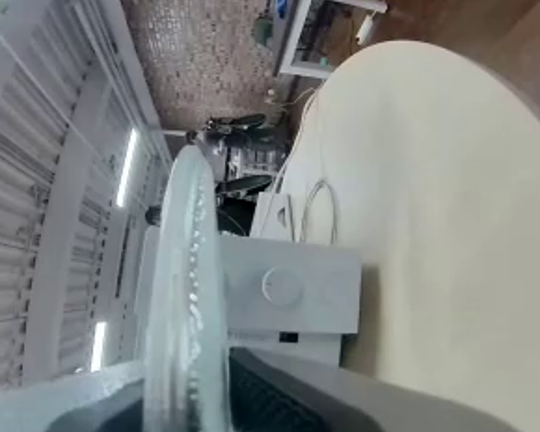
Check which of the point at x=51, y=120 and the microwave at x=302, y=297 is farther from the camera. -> point at x=51, y=120
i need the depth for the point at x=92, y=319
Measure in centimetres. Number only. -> 384
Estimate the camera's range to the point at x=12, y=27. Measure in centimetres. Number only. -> 138
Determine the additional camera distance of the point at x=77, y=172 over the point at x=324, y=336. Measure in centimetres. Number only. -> 239
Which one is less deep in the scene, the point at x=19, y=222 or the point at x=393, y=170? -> point at x=393, y=170
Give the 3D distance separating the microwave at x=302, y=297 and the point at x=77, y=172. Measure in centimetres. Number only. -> 331
